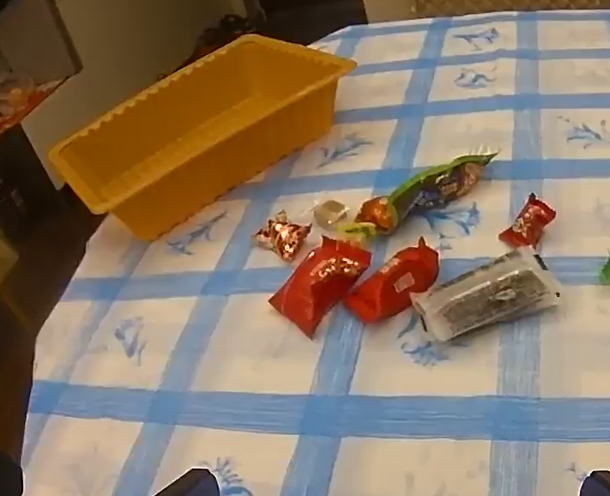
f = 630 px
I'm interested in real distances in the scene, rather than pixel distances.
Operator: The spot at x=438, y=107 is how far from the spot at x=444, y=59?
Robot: 12.2 cm.
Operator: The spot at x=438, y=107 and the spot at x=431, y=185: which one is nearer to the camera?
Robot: The spot at x=431, y=185.
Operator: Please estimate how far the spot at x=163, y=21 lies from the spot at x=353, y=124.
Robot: 253.3 cm.
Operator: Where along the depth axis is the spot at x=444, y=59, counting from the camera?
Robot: 70.2 cm.
